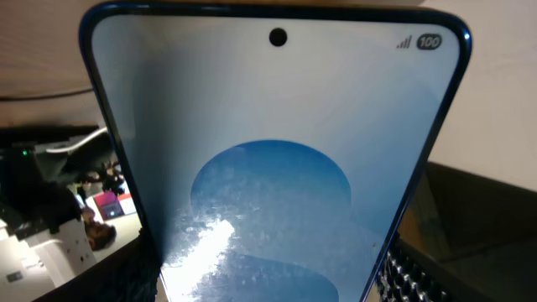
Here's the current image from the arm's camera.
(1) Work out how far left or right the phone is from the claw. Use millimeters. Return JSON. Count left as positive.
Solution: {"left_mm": -2}
